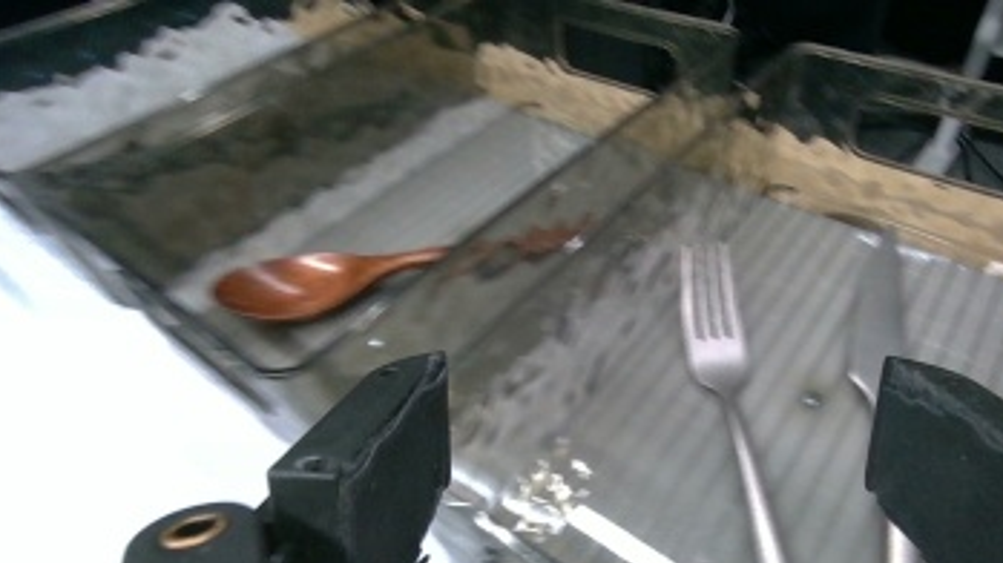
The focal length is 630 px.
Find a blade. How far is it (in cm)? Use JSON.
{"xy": [877, 337], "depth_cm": 26.1}
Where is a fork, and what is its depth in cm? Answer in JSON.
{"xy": [717, 360], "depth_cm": 25.6}
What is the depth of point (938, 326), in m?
0.26
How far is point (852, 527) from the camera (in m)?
0.21
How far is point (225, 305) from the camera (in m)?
0.27
